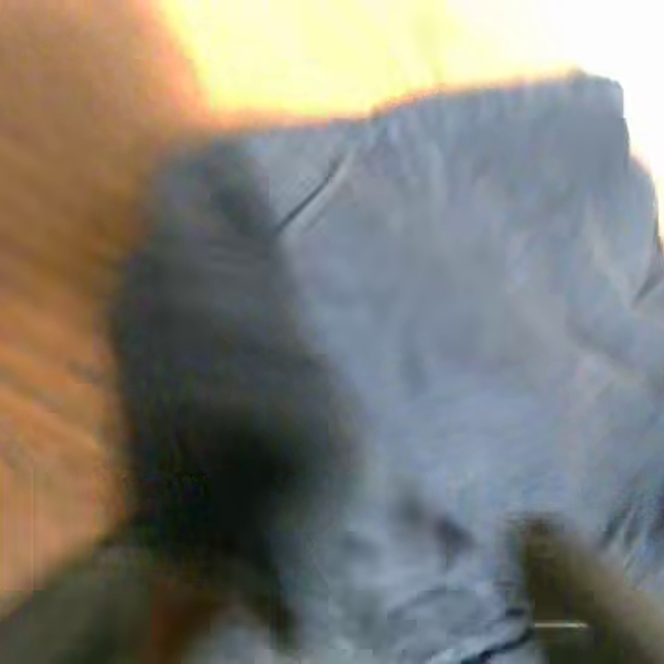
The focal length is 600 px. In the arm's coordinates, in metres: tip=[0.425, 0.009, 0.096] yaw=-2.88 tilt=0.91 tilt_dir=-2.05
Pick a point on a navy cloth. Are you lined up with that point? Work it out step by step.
Navy cloth: pixel (399, 296)
Spot straight below the gripper: (88, 489)
Gap right in the image ≈ 0.126 m
Gap up in the image ≈ 0.077 m
Image right, in the arm's axes = (cos(yaw), sin(yaw)) = (cos(-2.88), sin(-2.88)) = (-0.966, -0.259)
Image up, in the arm's axes = (-sin(yaw), cos(yaw)) = (0.259, -0.966)
Move = gap right × image right + gap up × image up = 0.126 × (-0.966, -0.259) + 0.077 × (0.259, -0.966) = (-0.102, -0.107) m
Target = tip + move = (0.425, 0.009) + (-0.102, -0.107) = (0.323, -0.098) m
Length of the move = √((-0.102)² + (-0.107)²) = 0.148 m
Lined up (within 0.02 m)? 0.148 ≥ 0.02, so no
